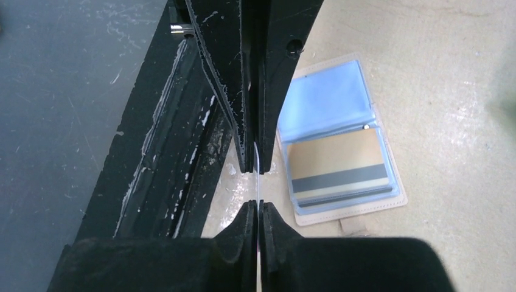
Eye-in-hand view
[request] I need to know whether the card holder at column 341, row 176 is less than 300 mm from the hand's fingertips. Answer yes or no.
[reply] yes
